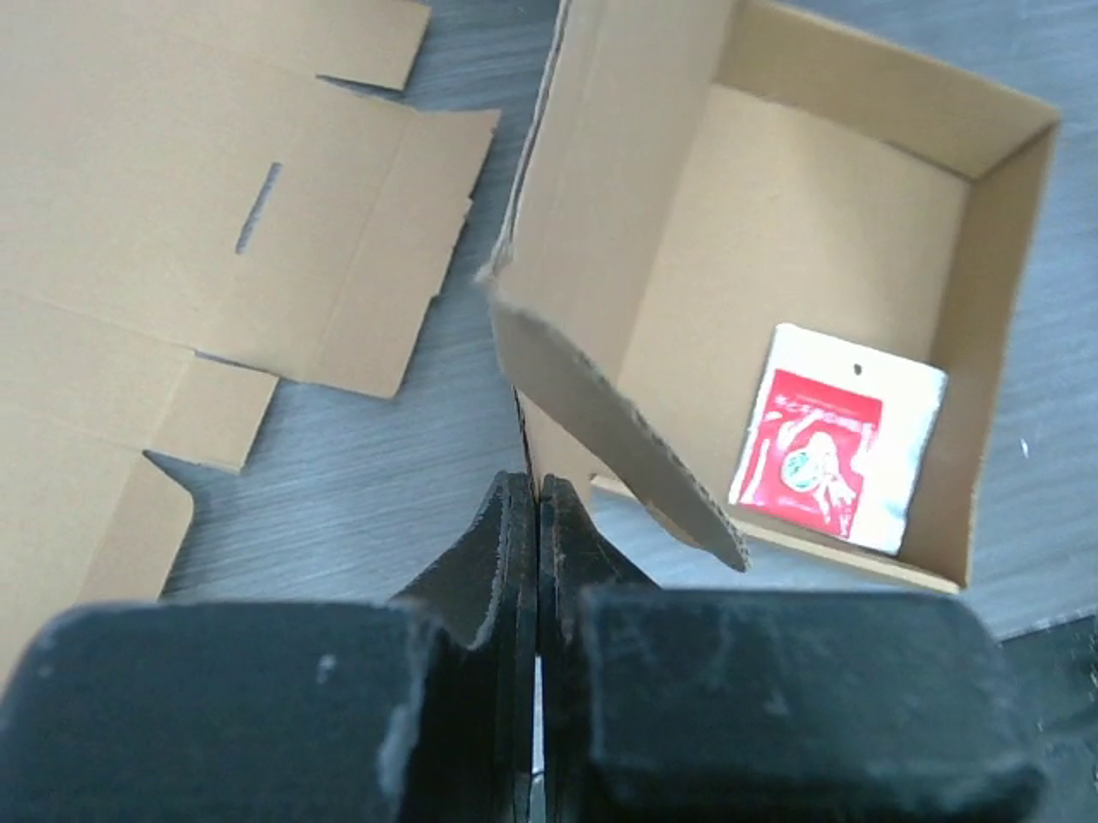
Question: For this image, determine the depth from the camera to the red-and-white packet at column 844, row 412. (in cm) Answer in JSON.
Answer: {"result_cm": 36.7}

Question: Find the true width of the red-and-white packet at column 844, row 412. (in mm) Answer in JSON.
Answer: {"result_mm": 95}

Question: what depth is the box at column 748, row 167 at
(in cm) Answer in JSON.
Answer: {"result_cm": 39.5}

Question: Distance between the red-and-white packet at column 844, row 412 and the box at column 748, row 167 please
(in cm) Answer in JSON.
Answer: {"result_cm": 15.4}

